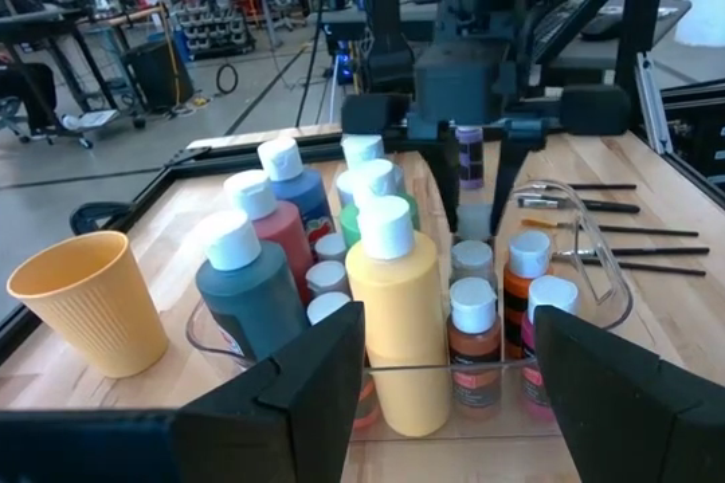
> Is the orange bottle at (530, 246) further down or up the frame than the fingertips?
In the frame, the orange bottle at (530, 246) appears further up.
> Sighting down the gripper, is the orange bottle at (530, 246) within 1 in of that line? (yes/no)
no
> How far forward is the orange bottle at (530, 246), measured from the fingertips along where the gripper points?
6.6 in or so.
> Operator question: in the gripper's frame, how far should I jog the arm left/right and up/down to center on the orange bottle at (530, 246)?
The sideways and vertical offset from the gripper's axis to the orange bottle at (530, 246) is 2.6 in right and 1.6 in down.
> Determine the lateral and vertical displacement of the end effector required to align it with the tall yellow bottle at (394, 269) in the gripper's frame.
The sideways and vertical offset from the gripper's axis to the tall yellow bottle at (394, 269) is 0.7 in left and 1.1 in down.
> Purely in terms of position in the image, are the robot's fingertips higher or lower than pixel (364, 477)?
The robot's fingertips are higher in the image.
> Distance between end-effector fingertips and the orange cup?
Around 12.4 in, I'd say.
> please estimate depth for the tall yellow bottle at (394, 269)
8.5 in or so.
